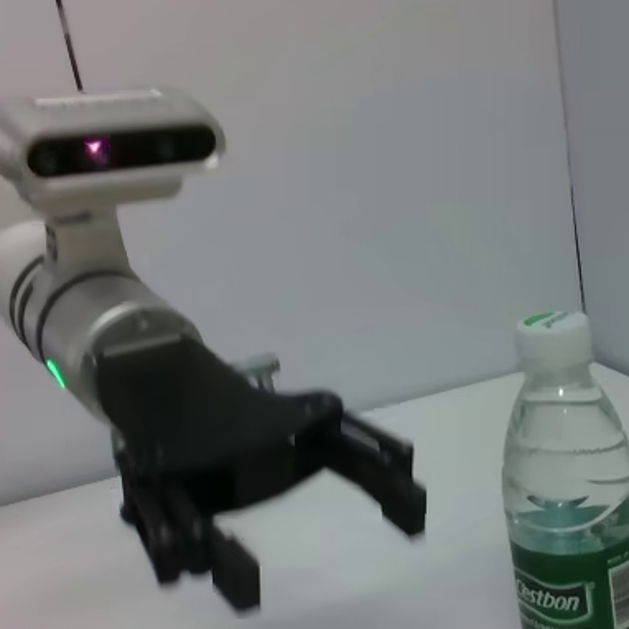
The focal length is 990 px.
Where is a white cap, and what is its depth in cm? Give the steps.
Position in the image: (552, 340)
Edge pixels: (515, 341), (589, 337)
Span in the image = √((589 - 515)² + (341 - 337)²) = 74 px
True span ≈ 3.1 cm
Distance from the camera = focal length · true span / span in the image = 990 · 3.1 / 74 = 41.5 cm
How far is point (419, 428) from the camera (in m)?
0.851
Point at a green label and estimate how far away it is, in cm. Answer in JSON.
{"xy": [582, 603], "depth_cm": 43.2}
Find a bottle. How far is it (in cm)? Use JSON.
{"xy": [570, 493], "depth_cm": 41.9}
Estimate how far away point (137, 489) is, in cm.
38.5
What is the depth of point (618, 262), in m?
0.879
